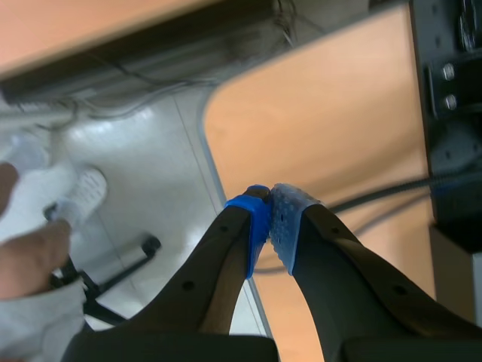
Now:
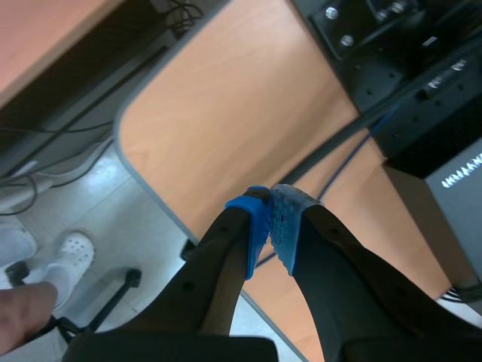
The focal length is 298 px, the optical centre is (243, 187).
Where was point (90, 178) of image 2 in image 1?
[126, 122]
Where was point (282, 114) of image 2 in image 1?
[359, 144]
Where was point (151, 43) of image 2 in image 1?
[249, 25]
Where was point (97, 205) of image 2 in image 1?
[123, 149]
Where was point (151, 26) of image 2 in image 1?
[257, 9]
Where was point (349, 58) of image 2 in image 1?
[446, 119]
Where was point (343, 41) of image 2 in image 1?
[447, 101]
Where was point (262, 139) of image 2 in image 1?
[332, 160]
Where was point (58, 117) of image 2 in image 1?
[138, 60]
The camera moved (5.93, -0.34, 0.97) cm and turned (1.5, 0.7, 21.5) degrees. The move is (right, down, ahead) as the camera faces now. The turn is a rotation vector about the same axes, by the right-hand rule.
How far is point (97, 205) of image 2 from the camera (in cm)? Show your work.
Same point in image 1: (123, 149)
Lens distortion: small
Corrected for the turn = (123, 149) rotated by (-1.5, -0.7, -21.5) degrees = (115, 204)
Disparity in x = 115 - 97 = 18 px
Pixels from centre = 115 - 243 = -128 px
Depth = (focal length * move right - pixels from centre * move ahead) / disparity = (298 * 5.93 - (-128) * 0.97) / 18 = (1767.14 - (-124.16)) / 18 = 1891.3 / 18 = 105.1 cm
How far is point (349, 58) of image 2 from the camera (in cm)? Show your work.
Same point in image 1: (446, 119)
Lens distortion: small
Corrected for the turn = (446, 119) rotated by (-1.5, -0.7, -21.5) degrees = (402, 60)
Disparity in x = 402 - 349 = 53 px
Pixels from centre = 402 - 243 = 159 px
Depth = (focal length * move right - pixels from centre * move ahead) / disparity = (298 * 5.93 - 159 * 0.97) / 53 = (1767.14 - 154.23) / 53 = 1612.91 / 53 = 30.4 cm
